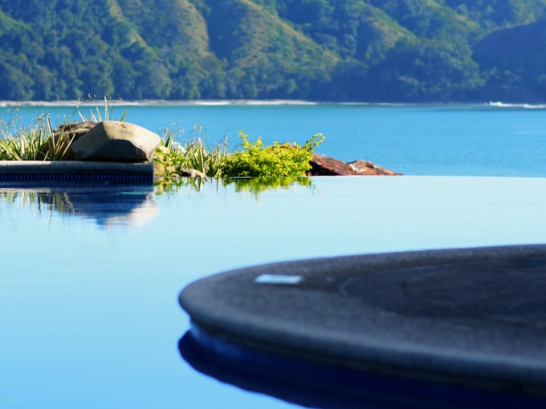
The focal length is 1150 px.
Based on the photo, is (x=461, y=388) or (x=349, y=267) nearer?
(x=461, y=388)

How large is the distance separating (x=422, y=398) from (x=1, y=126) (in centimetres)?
1263

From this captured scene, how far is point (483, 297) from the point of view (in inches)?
211

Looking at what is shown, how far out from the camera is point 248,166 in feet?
50.1

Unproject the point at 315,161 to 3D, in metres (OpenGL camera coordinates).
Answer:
(0.61, 0.62, -16.53)

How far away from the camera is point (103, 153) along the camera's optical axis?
45.8 feet

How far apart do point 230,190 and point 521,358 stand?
9.07 meters

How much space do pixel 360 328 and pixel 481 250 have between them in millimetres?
2416

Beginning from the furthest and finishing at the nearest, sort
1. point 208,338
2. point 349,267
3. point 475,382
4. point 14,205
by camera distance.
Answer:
point 14,205
point 349,267
point 208,338
point 475,382

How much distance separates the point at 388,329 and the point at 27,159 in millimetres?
11032

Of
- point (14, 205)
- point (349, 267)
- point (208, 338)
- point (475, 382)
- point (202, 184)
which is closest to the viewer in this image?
point (475, 382)

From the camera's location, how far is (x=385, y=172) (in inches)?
721

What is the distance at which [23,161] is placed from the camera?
1391cm

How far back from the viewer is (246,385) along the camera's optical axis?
441cm

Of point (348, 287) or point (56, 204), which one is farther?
point (56, 204)

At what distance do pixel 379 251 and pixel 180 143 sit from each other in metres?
9.81

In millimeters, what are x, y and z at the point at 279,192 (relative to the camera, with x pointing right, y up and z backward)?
(66, 128, -12704)

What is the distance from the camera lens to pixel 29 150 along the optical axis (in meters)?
14.9

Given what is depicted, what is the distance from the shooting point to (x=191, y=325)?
5.26 m

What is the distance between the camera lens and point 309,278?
18.8 feet

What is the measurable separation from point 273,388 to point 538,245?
307 centimetres

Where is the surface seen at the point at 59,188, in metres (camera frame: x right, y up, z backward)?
(-2.45, 0.18, -13.10)

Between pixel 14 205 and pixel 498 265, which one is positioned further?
pixel 14 205
